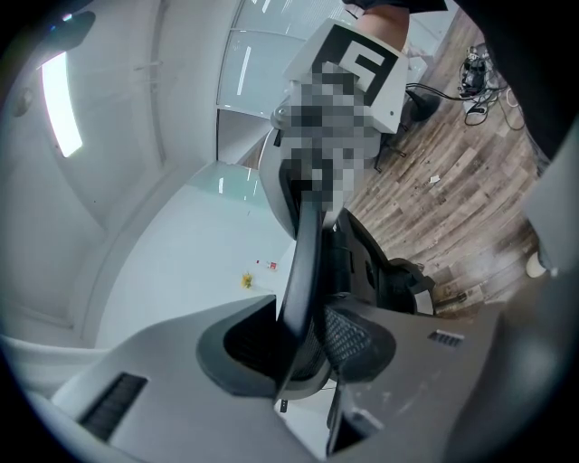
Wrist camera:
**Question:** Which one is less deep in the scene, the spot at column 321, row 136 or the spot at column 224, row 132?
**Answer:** the spot at column 321, row 136

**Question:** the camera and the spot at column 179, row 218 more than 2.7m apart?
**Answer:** no

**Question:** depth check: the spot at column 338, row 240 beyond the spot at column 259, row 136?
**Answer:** no

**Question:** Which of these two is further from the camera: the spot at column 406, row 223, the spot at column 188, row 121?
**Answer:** the spot at column 188, row 121

